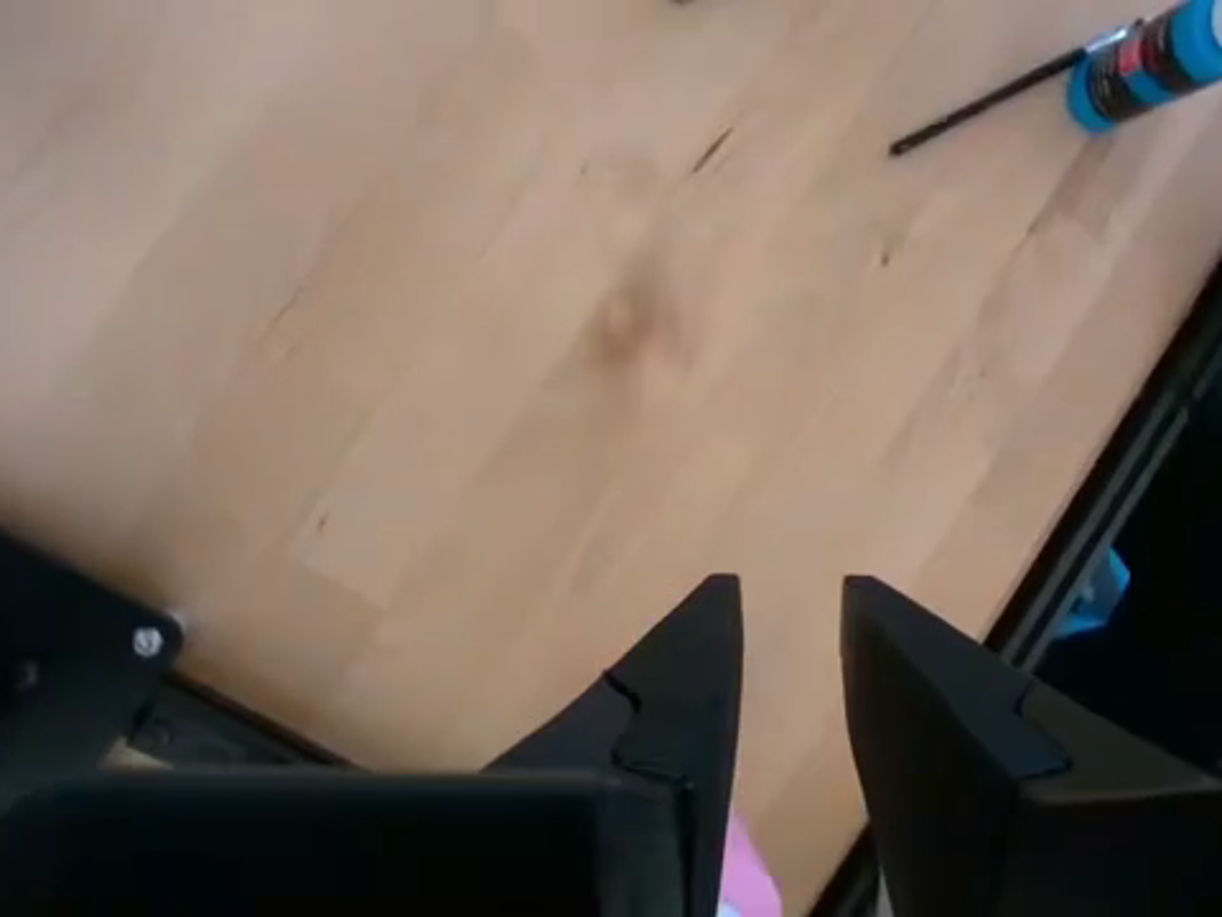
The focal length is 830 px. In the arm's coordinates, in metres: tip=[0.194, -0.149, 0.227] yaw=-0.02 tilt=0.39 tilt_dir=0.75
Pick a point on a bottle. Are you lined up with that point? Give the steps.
Bottle: pixel (1207, 36)
Where the gripper would land: (574, 469)
Offset right in the image ≈ 0.226 m
Offset up in the image ≈ 0.162 m
Image right, in the arm's axes = (cos(yaw), sin(yaw)) = (cos(-0.02), sin(-0.02)) = (1.000, -0.020)
Image up, in the arm's axes = (-sin(yaw), cos(yaw)) = (0.020, 1.000)
Move = offset right × image right + offset up × image up = 0.226 × (1.000, -0.020) + 0.162 × (0.020, 1.000) = (0.229, 0.157) m
Target = tip + move = (0.194, -0.149) + (0.229, 0.157) = (0.423, 0.008) m
Length of the move = √(0.229² + 0.157²) = 0.278 m
Lined up (within 0.02 m)? 0.278 ≥ 0.02, so no
